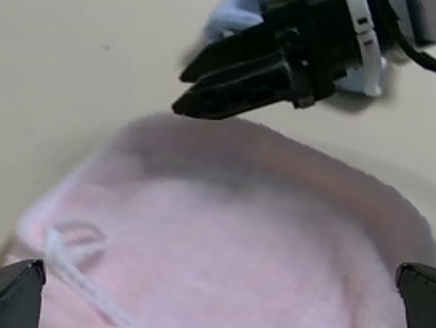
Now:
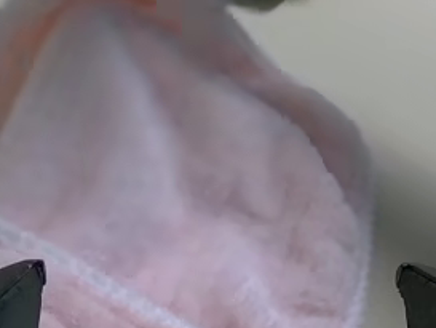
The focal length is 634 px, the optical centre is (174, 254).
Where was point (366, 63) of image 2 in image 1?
out of view
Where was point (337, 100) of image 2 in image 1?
[412, 201]
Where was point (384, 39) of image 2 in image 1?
out of view
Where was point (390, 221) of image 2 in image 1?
out of view
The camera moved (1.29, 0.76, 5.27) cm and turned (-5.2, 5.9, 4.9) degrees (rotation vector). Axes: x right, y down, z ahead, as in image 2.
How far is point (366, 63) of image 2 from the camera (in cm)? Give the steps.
Match in image 1: out of view, so can't triangulate
Depth ≈ 42.5 cm
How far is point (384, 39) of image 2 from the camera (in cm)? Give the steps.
Match in image 1: out of view, so can't triangulate
Depth ≈ 45.5 cm
